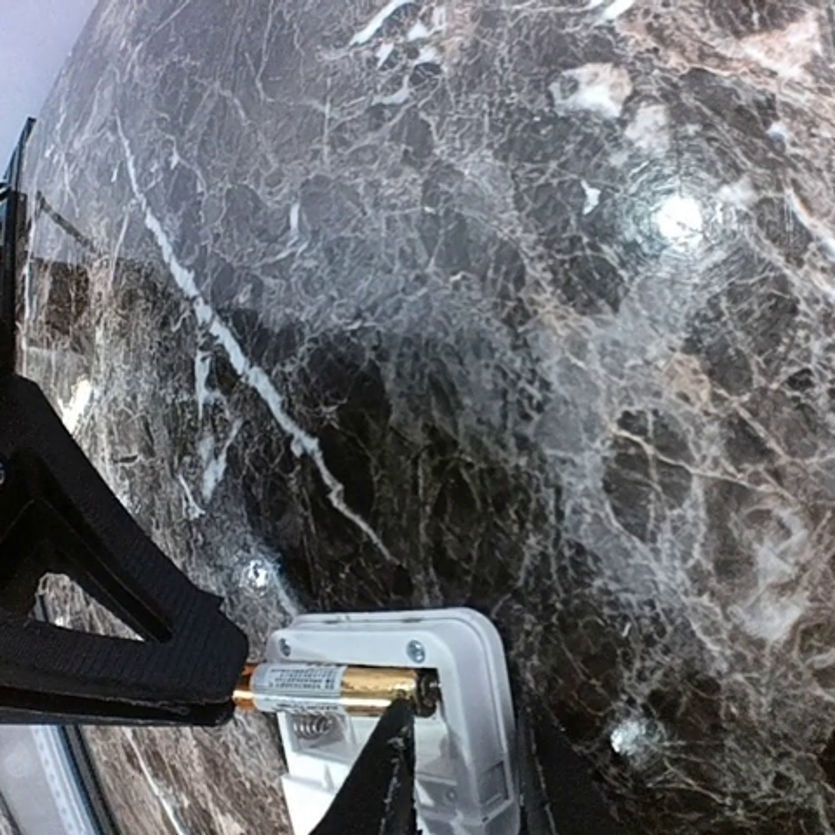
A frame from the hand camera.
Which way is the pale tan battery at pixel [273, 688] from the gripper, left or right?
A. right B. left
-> B
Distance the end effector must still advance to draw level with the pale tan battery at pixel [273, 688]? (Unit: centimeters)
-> 0.9 cm.
